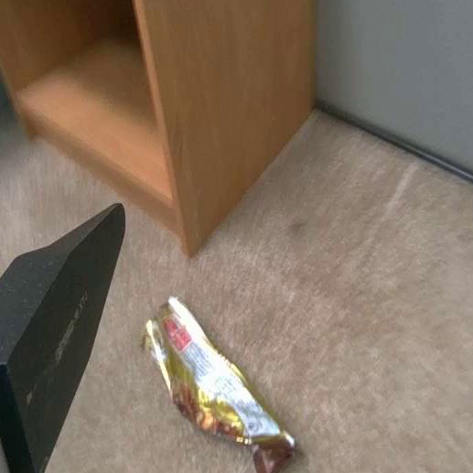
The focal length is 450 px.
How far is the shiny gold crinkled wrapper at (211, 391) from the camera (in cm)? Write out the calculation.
True size: about 21.0 cm
Opposite edges: (150, 320), (279, 471)
Size in the image = sqrt((279 - 150)^2 + (471 - 320)^2) = 199 px
Distance from the camera = focal length * true size / size in the image = 450 * 21.0 / 199 = 47.5 cm
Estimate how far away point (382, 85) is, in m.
0.695
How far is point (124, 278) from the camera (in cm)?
61.5
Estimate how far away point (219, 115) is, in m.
0.597
